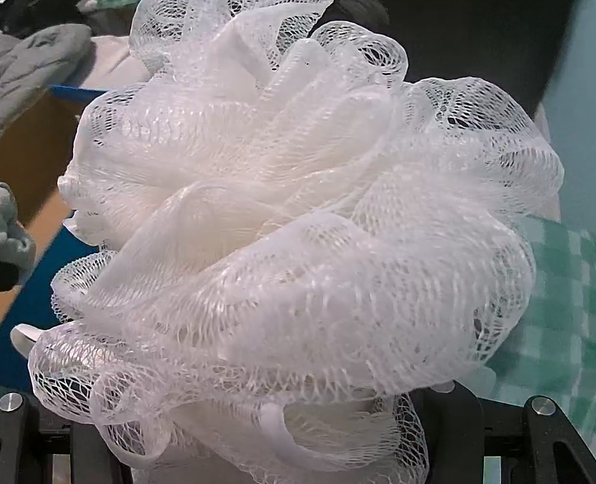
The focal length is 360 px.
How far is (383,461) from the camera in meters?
0.063

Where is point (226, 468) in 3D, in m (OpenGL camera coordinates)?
(-0.014, -0.048, -0.065)

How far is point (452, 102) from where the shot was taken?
2.94 inches

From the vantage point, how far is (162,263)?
0.219 ft

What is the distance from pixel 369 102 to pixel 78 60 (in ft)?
4.234

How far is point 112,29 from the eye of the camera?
1595 millimetres

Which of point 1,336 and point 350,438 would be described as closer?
point 350,438

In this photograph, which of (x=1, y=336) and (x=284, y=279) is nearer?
(x=284, y=279)

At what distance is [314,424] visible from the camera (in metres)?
0.062

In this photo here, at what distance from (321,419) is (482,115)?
7.3 centimetres

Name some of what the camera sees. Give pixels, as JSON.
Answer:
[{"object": "white mesh pouf", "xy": [293, 219]}]

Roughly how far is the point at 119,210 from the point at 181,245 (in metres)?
0.020

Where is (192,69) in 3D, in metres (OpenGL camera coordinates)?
(-0.025, 0.042, -0.078)

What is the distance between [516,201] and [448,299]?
0.030 meters

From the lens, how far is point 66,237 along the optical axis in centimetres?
24.3

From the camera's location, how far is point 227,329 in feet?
0.198

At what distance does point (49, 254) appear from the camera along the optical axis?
0.232 metres
